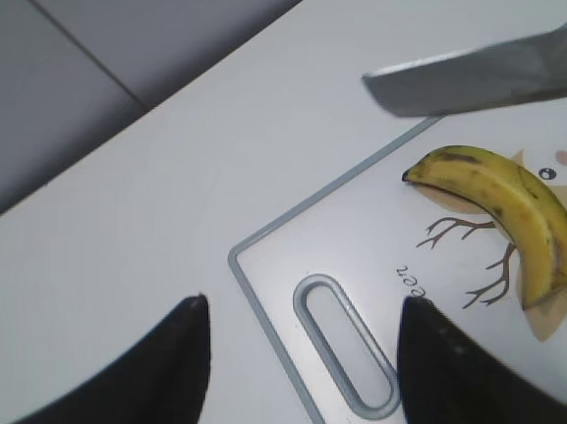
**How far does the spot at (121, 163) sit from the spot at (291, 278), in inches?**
8.0

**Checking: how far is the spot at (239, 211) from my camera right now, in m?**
0.406

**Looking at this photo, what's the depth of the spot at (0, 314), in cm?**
43.9

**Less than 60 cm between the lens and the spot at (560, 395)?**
Yes.

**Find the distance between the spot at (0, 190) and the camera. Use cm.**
46.8

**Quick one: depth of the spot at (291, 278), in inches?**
14.6

